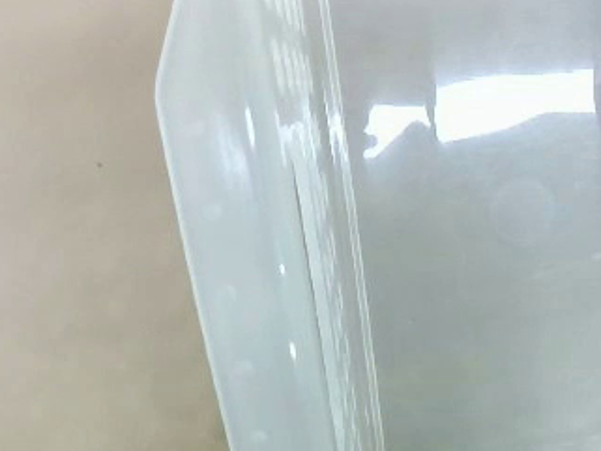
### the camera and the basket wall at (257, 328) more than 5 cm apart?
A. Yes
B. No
A.

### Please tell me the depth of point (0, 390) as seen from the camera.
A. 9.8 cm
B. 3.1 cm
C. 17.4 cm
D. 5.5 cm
C.

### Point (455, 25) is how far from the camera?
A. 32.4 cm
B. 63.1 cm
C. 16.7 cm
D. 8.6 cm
C.

